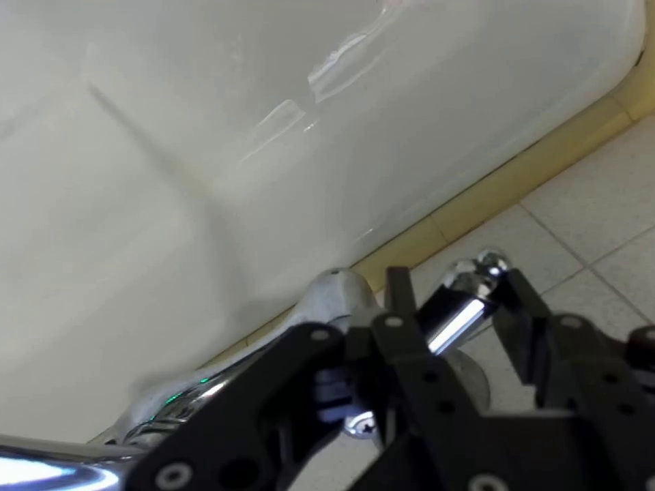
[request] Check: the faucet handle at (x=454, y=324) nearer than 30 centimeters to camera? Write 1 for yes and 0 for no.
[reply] 1
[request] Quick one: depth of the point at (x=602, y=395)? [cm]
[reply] 8.9 centimeters
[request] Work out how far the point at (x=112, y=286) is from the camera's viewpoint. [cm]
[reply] 55.8 centimeters
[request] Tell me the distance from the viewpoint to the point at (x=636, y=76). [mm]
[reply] 343 millimeters
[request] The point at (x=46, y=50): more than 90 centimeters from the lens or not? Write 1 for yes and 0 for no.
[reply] 0
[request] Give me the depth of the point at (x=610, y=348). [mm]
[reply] 115 millimeters
